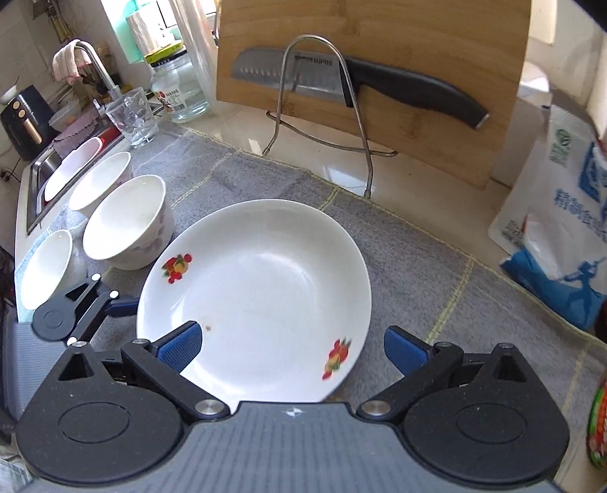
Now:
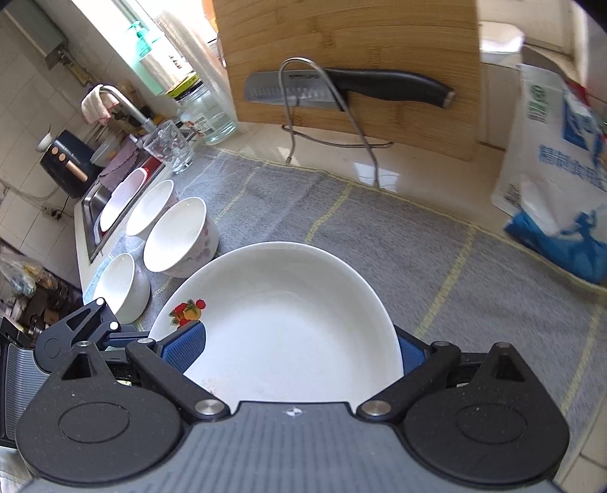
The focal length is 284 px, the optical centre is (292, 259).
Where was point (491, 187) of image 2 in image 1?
[489, 221]
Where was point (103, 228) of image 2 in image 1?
[47, 198]
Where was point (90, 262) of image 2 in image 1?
[27, 233]
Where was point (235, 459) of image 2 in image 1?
on the gripper
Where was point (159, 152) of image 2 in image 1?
[121, 120]
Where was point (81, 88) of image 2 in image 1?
[58, 44]
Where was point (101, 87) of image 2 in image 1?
[78, 42]
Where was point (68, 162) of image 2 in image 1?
[27, 120]
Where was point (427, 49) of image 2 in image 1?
[466, 63]
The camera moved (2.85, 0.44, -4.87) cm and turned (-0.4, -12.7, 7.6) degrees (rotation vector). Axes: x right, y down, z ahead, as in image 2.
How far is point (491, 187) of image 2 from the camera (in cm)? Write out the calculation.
In image 1: (489, 221)
Lens distortion: too large to triangulate
Estimated depth ≈ 22.9 cm
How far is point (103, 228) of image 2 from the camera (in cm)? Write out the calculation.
In image 1: (47, 198)
Lens distortion: too large to triangulate
Estimated depth ≈ 65.4 cm
